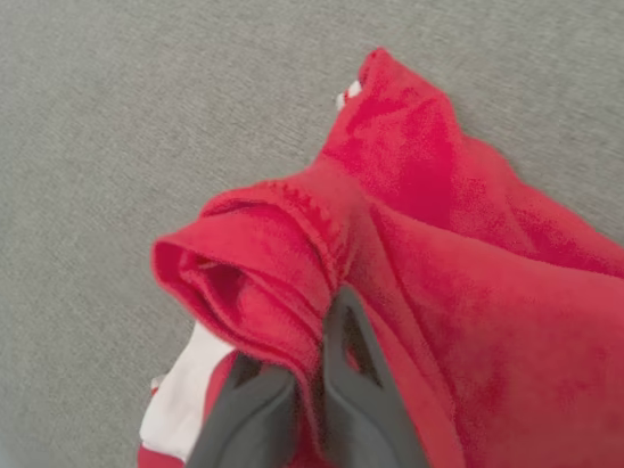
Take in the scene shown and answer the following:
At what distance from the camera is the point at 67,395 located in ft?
0.886

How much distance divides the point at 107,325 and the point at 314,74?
0.151 metres

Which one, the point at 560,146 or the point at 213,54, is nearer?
the point at 560,146

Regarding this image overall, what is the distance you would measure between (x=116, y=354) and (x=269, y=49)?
160mm

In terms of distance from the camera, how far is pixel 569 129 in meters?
0.205

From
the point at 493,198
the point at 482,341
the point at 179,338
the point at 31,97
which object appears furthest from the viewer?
the point at 31,97

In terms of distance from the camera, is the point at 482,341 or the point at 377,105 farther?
the point at 377,105

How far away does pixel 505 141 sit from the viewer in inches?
8.32

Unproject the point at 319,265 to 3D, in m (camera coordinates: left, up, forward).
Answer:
(-0.001, -0.005, 0.096)

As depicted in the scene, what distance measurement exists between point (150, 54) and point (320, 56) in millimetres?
104

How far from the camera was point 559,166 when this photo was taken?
0.202m

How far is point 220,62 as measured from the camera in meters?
0.280

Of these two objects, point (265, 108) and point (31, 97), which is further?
point (31, 97)

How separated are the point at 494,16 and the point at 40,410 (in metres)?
0.275

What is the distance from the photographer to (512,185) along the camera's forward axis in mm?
198

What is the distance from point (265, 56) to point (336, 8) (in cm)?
4.0

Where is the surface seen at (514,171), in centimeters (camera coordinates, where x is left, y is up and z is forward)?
(-7.2, 2.3, 20.3)

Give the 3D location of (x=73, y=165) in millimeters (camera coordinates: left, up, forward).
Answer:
(130, 37, 304)

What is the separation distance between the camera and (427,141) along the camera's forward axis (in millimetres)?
206

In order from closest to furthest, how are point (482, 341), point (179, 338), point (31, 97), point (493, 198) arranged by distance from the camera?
point (482, 341)
point (493, 198)
point (179, 338)
point (31, 97)

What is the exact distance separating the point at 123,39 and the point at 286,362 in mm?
286

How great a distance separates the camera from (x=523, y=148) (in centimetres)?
20.8

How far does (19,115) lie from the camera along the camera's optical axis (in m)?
0.335
